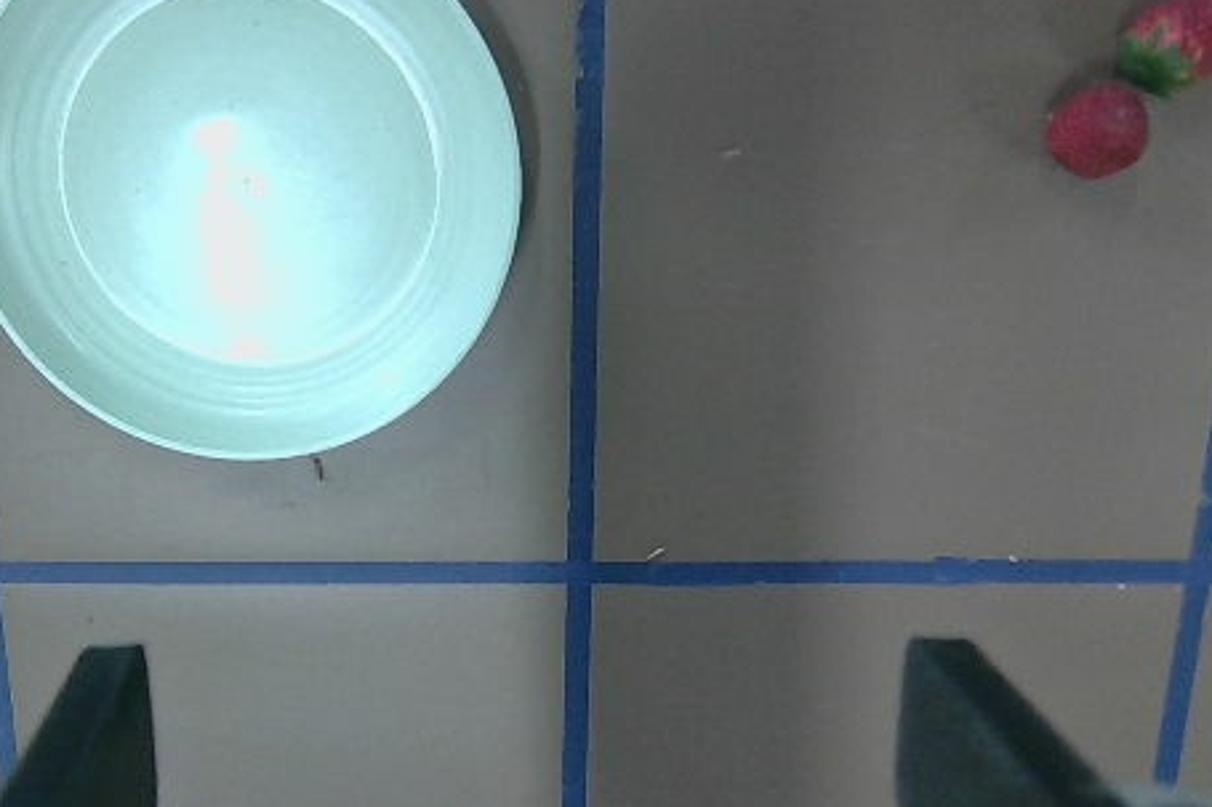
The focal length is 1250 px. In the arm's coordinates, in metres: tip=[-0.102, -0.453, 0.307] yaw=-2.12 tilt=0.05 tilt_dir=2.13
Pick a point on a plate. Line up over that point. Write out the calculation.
Plate: at (238, 153)
Going straight down, the gripper lands at: (505, 267)
Gap right in the image ~ -0.094 m
Gap up in the image ~ 0.040 m
Image right, in the arm's axes = (cos(yaw), sin(yaw)) = (cos(-2.12), sin(-2.12)) = (-0.522, -0.853)
Image up, in the arm's axes = (-sin(yaw), cos(yaw)) = (0.853, -0.522)
Move = gap right * image right + gap up * image up = -0.094 * (-0.522, -0.853) + 0.040 * (0.853, -0.522) = (0.083, 0.059) m
New position = tip + move = (-0.102, -0.453) + (0.083, 0.059) = (-0.019, -0.394) m
Length of the move = sqrt(0.083**2 + 0.059**2) = 0.102 m
Lined up already (within 0.02 m)? 0.102 >= 0.02, so no
